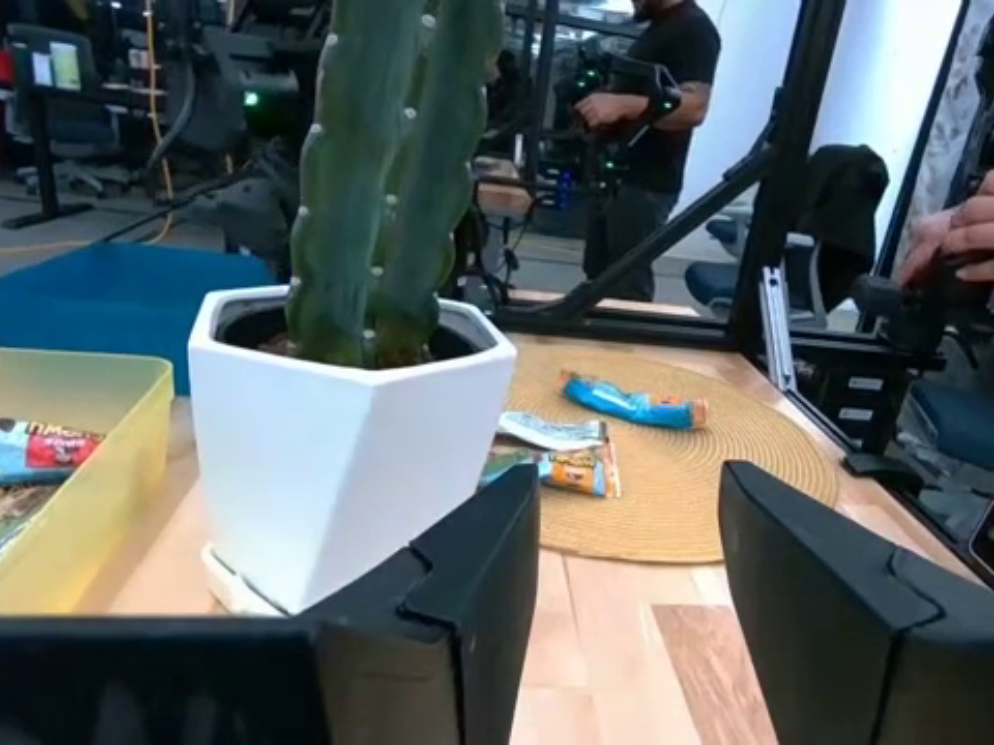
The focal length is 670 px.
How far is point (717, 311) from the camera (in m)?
0.886
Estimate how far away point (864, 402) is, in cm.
85.4
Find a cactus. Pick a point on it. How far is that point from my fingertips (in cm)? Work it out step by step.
Where the fingertips would meet: at (636, 495), depth ≈ 11.0 cm
Cactus: at (411, 50), depth ≈ 24.5 cm
Forward = object depth - fingertip depth = 24.5 - 11.0 = 13.5 cm
Right of the fingertips ≈ -7.0 cm
Down from the fingertips ≈ -13.9 cm
Distance = √(forward² + right² + down²) = √(13.5² + (-7.0)² + (-13.9)²) = 20.6 cm
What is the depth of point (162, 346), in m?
0.516
